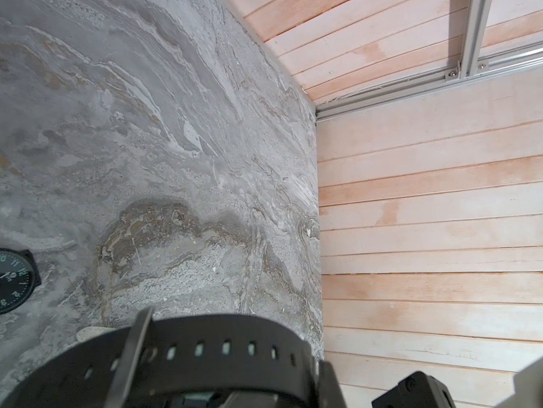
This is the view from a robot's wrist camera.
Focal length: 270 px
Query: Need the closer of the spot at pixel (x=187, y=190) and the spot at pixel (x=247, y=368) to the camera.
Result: the spot at pixel (x=247, y=368)
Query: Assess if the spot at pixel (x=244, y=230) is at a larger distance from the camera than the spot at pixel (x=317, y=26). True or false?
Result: false
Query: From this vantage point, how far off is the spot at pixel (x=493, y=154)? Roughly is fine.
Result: 56 cm
